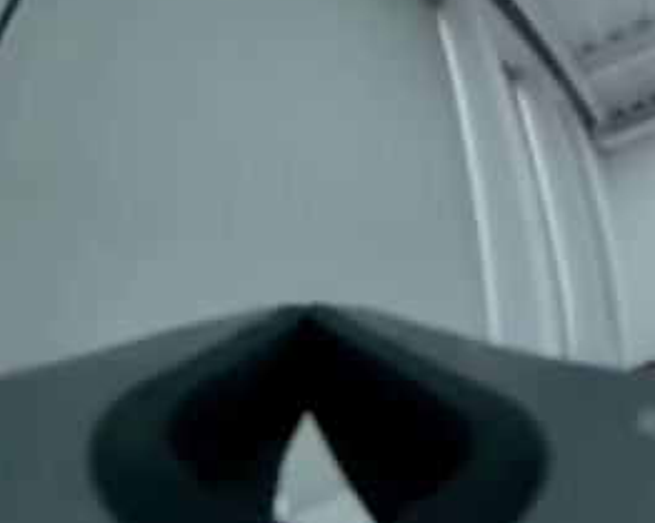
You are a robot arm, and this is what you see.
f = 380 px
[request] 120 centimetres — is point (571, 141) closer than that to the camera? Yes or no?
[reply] no
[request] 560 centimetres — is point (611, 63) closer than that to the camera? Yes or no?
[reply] yes
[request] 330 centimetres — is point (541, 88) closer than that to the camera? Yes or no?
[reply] yes
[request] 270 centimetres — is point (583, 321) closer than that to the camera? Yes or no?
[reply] yes
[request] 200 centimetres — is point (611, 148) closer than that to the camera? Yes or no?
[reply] no
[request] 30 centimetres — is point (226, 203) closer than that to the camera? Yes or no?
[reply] no
